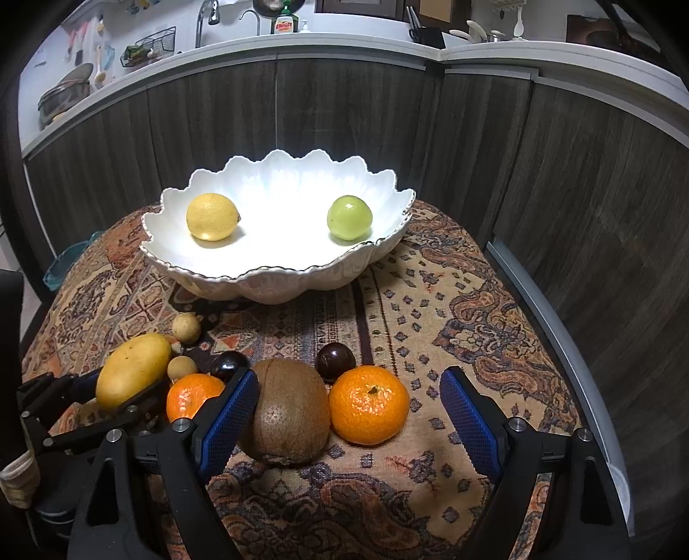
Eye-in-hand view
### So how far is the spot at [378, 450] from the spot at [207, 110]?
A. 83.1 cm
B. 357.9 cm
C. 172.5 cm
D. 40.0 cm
A

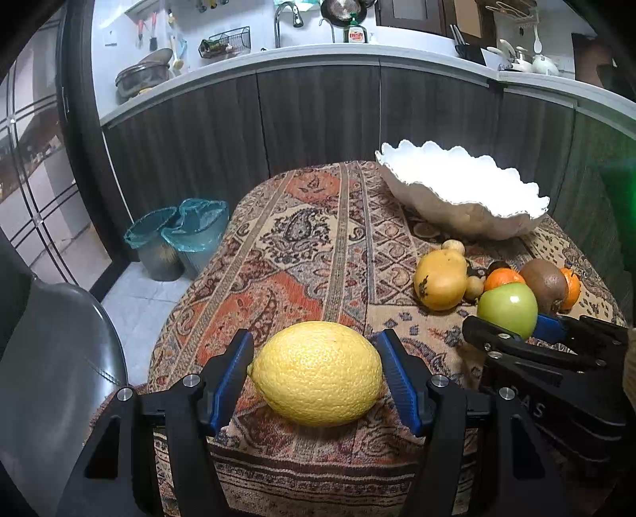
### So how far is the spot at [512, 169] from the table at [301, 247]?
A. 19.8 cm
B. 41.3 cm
B

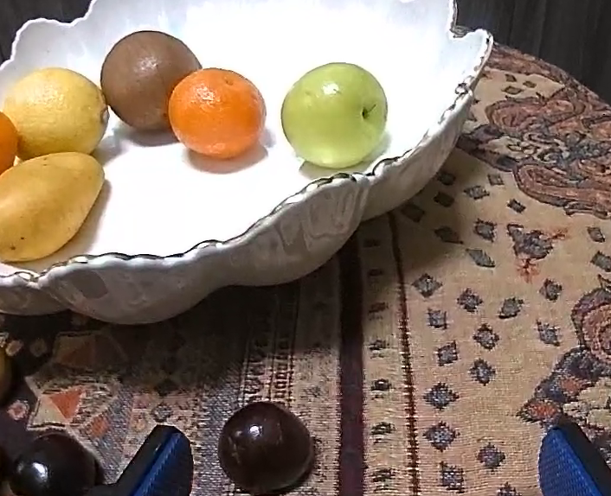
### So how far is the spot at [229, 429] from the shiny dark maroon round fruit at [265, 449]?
1.3 cm

